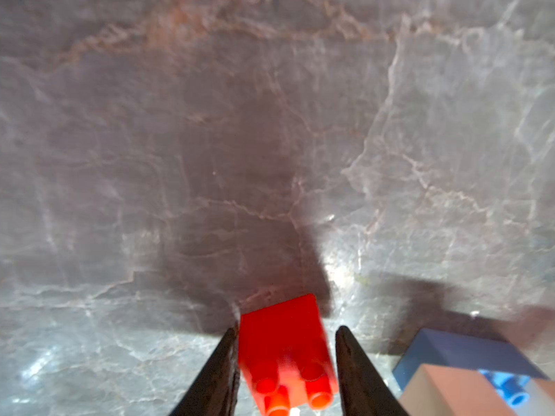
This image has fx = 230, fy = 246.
Between pixel 461,220 and pixel 151,123, the one lying at greater depth is pixel 461,220.
Between pixel 78,393 and pixel 37,201, the nearer to the camera turns out to be pixel 37,201.
Measured from the camera, the closer of pixel 505,293 and the red brick located at 284,346 is the red brick located at 284,346.
The distance between the lens and pixel 36,110 is 6.5 cm.
Pixel 492,389 has a depth from the camera of 8.7 cm.
The direct distance between pixel 151,123 and the red brick located at 284,346 works out to 8.0 cm.
